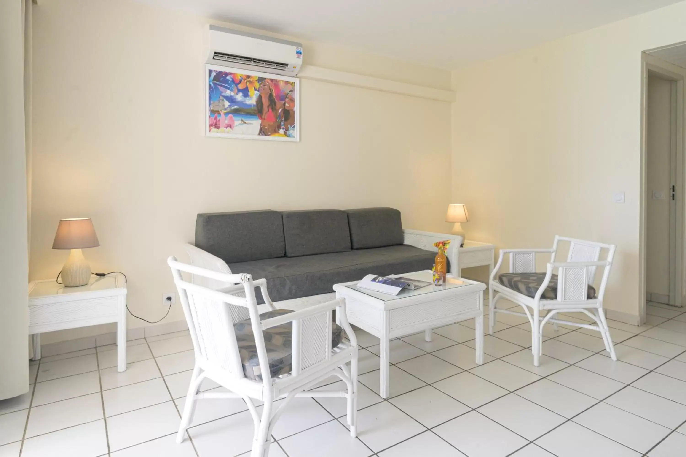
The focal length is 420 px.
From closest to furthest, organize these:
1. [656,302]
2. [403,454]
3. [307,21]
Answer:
[403,454], [307,21], [656,302]

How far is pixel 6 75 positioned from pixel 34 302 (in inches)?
48.6

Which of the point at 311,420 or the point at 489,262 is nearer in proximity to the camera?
the point at 311,420

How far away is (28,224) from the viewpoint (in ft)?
8.57

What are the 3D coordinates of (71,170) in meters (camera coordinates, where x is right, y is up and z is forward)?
(-1.92, 0.41, 2.94)

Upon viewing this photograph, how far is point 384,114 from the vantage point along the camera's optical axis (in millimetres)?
4449

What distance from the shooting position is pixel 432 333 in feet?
10.8

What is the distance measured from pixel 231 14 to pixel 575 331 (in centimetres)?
372

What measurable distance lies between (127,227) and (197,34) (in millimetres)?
1625

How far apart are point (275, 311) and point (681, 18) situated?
368cm

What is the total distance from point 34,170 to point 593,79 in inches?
176

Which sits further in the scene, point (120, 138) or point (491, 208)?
point (491, 208)

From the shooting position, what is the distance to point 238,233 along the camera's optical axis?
10.9ft

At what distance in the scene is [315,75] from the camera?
3883 millimetres

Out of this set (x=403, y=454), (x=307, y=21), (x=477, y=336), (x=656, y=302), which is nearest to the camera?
(x=403, y=454)

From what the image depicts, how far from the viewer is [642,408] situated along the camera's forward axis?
2.14 meters

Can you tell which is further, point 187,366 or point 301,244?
point 301,244

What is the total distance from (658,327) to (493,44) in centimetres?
290

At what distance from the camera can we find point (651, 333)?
10.7 ft

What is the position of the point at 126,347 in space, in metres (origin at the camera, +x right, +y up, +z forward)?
(-1.50, -0.82, 2.89)

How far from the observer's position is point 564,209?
3943mm

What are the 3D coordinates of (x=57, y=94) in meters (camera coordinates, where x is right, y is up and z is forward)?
(-1.97, 0.92, 2.87)

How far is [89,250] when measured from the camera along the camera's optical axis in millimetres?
3020
